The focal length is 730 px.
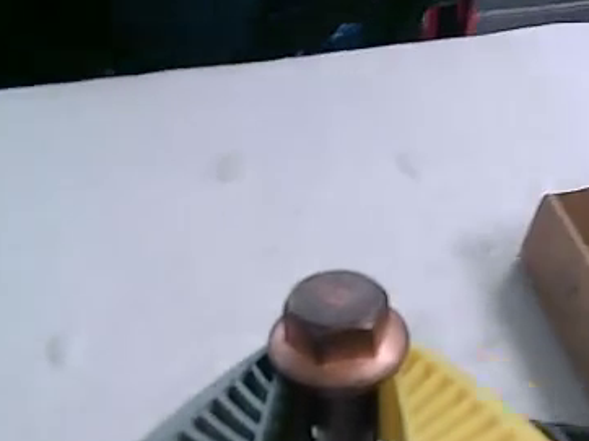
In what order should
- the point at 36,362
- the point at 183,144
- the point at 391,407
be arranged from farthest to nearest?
1. the point at 183,144
2. the point at 36,362
3. the point at 391,407

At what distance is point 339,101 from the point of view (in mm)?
520

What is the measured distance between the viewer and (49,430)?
35.3 centimetres

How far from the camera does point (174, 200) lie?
45.4 cm

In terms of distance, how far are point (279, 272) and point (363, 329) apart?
1.025 feet

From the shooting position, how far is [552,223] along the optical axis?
397mm

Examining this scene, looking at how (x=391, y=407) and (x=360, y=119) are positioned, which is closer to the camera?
(x=391, y=407)

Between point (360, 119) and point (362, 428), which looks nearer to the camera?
point (362, 428)

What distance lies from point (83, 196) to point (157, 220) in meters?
0.050

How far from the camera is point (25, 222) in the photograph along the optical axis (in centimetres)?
44.3

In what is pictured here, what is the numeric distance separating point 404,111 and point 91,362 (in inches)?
10.52

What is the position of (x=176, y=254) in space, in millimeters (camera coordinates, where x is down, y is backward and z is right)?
(19, -426, -66)

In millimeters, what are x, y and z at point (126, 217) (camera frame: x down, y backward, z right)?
(-2, -445, -98)

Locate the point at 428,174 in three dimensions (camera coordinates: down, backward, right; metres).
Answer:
(-0.030, -0.472, 0.087)

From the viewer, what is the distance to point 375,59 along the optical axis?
1.821 feet

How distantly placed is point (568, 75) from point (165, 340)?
365 millimetres

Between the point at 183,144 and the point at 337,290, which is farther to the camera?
the point at 183,144

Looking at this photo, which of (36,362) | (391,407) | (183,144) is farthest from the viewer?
(183,144)

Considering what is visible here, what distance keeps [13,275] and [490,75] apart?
0.354 metres

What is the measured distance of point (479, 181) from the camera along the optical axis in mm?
468

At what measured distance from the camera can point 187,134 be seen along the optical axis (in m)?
0.496

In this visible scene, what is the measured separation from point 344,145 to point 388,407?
388mm

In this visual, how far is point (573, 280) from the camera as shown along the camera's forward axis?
37.8 centimetres
